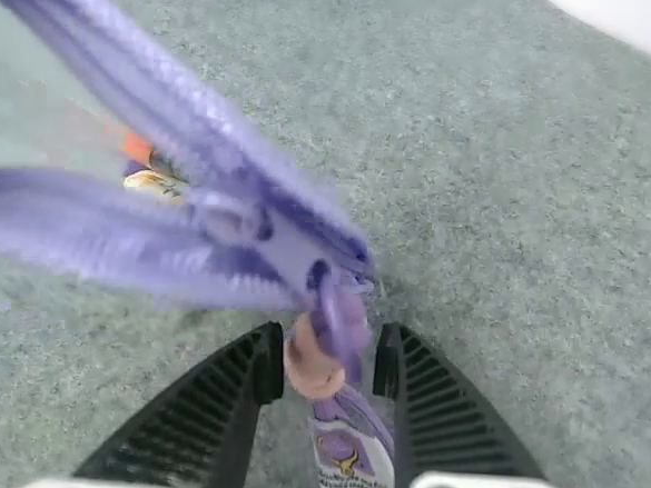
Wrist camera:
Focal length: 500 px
I need to know which of the spot at pixel [377, 220] and the spot at pixel [355, 110] is farther from the camera.
A) the spot at pixel [377, 220]
B) the spot at pixel [355, 110]
=> B
farther from camera: the spot at pixel [505, 228] than the spot at pixel [432, 445]?
A) Yes
B) No
=> A
How far into the scene is the spot at pixel [177, 450], counting from the camera?
A) 3.3 inches
B) 6.1 inches
=> A
Let me know the depth of the spot at pixel [524, 306].
A) 19.9 inches
B) 9.9 inches
=> B
